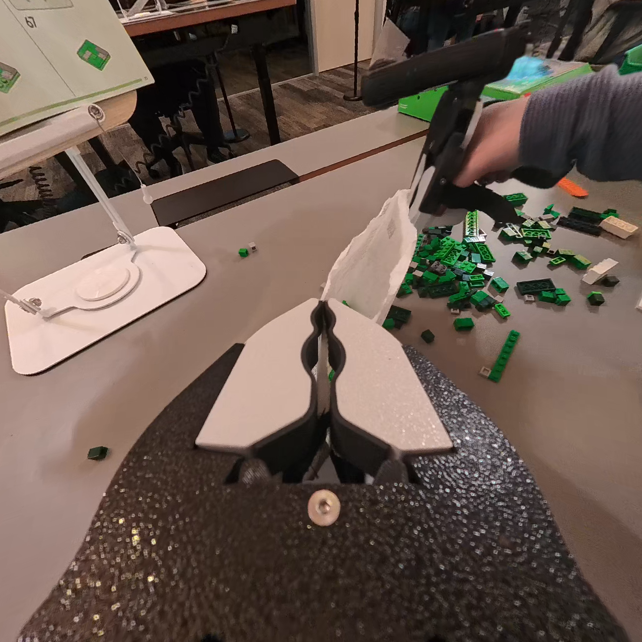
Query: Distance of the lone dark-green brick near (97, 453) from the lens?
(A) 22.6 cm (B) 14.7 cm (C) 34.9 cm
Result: A
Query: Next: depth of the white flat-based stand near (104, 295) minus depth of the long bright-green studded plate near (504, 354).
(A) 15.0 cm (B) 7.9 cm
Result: B
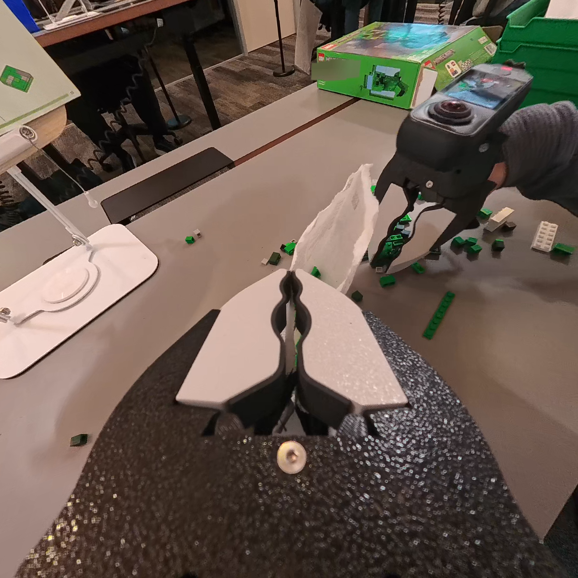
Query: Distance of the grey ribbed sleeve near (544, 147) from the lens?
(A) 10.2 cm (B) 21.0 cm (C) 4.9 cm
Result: B
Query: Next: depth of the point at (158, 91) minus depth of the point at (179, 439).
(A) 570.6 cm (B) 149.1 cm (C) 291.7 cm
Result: C
